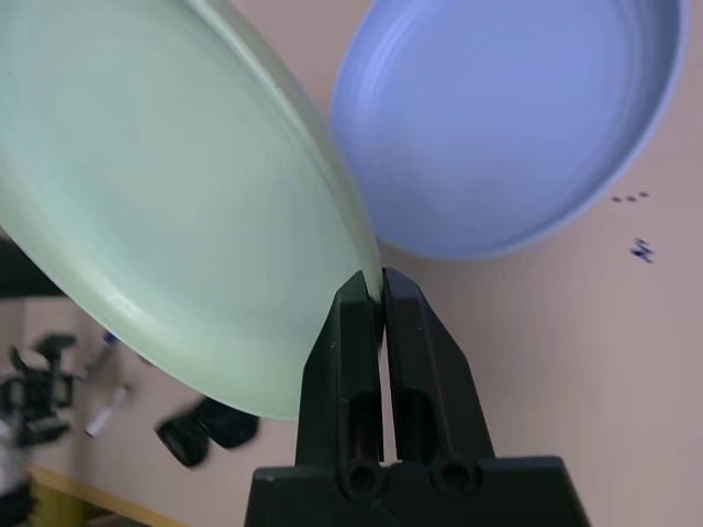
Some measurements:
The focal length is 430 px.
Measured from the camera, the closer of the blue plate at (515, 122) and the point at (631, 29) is the point at (631, 29).
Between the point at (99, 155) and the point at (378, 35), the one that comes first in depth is the point at (99, 155).
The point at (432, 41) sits 261 millimetres from the camera.
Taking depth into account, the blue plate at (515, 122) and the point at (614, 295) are 100 millimetres apart.
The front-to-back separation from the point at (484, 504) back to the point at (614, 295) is 135 millimetres.
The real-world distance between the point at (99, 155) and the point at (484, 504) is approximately 166 millimetres.
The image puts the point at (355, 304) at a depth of 104 millimetres.
